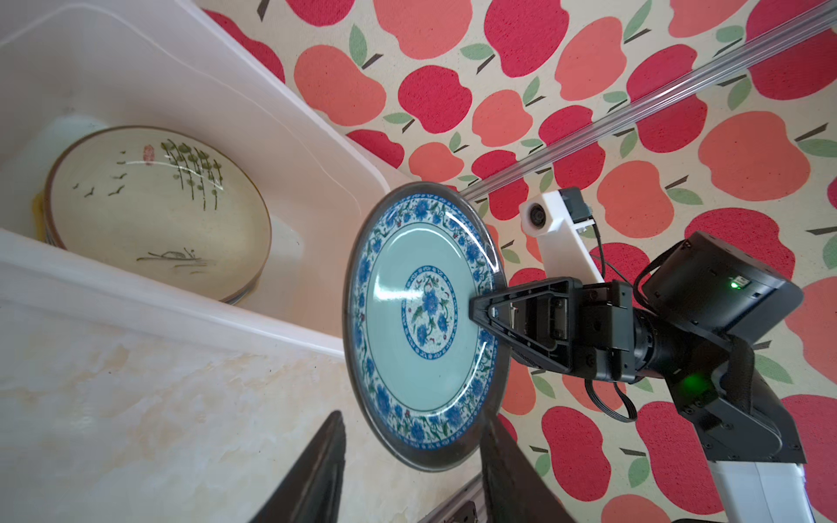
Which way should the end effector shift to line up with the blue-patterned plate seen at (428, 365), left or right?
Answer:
right
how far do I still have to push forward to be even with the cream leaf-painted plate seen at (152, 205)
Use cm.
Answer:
22.8cm
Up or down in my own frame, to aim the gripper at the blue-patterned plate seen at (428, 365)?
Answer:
down
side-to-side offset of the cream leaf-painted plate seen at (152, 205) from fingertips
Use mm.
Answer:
left 259mm
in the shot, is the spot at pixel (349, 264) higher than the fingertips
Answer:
yes
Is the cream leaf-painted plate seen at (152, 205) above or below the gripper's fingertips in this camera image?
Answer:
above
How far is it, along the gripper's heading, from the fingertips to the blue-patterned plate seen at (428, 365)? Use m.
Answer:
0.067m
